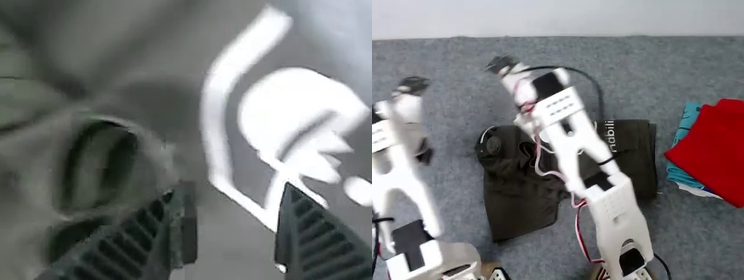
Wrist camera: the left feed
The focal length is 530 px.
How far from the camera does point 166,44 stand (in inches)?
7.74

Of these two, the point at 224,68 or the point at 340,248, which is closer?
the point at 340,248

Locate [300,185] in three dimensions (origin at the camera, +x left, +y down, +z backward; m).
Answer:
(-0.046, 0.018, -0.212)

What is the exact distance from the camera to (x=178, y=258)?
125mm

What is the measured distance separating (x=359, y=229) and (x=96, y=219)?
0.107 meters

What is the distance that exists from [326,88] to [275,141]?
2.9 cm

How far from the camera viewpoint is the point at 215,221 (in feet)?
0.715

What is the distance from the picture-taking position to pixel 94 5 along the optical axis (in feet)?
0.628

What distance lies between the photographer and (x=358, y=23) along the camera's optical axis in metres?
0.195

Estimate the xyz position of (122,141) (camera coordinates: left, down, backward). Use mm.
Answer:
(24, 1, -207)

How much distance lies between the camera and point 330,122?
0.672 feet

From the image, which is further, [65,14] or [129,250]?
[65,14]

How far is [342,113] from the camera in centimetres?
20.4

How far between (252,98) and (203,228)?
0.187 feet

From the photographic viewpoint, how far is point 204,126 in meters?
0.206

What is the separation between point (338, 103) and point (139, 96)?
0.077 m

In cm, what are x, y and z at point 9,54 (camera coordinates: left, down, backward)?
(6.3, -3.1, -19.8)

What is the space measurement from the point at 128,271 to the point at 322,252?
0.126 feet

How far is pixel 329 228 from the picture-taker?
4.61 inches

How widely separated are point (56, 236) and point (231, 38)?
0.104m

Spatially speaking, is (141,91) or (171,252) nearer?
(171,252)
